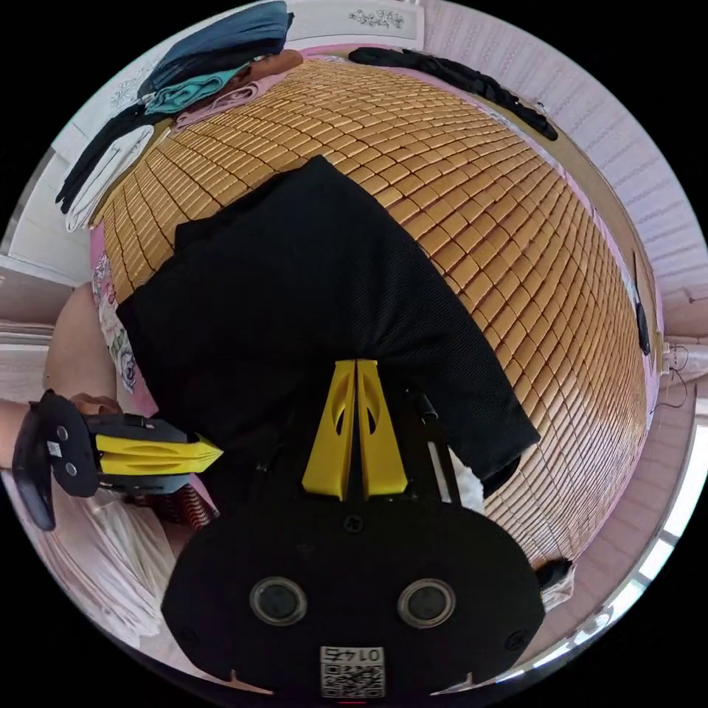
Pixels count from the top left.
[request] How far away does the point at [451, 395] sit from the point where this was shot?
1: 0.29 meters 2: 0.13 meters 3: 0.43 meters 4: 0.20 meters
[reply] 2
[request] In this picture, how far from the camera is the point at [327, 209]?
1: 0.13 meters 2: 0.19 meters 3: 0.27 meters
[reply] 1
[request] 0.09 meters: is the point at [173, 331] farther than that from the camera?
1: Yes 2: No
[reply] 1
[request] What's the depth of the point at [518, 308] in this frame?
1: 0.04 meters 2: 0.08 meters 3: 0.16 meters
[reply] 3
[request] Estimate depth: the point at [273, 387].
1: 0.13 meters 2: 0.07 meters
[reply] 1
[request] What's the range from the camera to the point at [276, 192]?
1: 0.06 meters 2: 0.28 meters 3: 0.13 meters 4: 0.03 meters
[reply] 3
